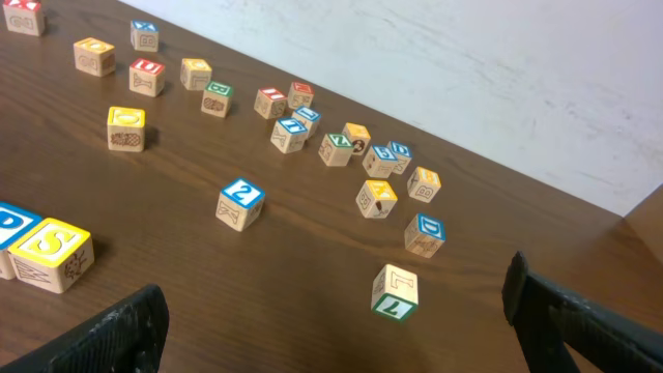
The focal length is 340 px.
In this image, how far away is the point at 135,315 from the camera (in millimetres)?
79

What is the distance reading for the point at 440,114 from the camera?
1.959 ft

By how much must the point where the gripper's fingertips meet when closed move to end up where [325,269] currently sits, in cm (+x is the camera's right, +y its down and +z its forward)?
(-0.2, 4.1, 20.7)

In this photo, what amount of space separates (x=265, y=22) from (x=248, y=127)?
244 mm

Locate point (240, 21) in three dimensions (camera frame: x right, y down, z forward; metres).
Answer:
(-0.148, -0.278, 0.569)

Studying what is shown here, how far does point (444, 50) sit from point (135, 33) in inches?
18.08

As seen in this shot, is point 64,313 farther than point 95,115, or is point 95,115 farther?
point 95,115

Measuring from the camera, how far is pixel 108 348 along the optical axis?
2.73 inches

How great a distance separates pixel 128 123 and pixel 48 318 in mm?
174

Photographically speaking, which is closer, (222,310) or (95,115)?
(222,310)

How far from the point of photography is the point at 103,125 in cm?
33.8

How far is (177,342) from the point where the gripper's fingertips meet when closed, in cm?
16.9

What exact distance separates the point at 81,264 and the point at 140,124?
0.469 feet

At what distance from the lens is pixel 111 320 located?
7.2cm

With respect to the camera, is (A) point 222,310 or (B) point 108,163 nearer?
(A) point 222,310

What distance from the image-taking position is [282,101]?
0.451 metres

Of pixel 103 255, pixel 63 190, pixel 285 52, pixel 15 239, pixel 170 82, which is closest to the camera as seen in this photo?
pixel 15 239

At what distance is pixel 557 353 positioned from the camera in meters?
0.081

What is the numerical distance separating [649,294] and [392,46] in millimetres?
517

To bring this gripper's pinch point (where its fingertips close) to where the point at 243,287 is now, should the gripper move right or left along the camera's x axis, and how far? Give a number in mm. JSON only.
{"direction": "left", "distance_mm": 65}

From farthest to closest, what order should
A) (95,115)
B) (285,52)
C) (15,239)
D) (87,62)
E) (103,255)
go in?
1. (285,52)
2. (87,62)
3. (95,115)
4. (103,255)
5. (15,239)

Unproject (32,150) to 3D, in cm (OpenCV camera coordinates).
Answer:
(-25.4, -2.9, 28.6)

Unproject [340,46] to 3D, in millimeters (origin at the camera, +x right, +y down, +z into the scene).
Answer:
(20, -232, 562)

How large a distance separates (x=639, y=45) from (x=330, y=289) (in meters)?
0.573

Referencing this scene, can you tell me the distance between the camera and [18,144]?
285mm

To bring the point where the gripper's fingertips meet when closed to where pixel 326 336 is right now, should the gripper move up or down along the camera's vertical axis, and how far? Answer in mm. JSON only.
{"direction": "down", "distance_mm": 80}

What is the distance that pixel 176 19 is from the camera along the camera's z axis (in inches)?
23.09
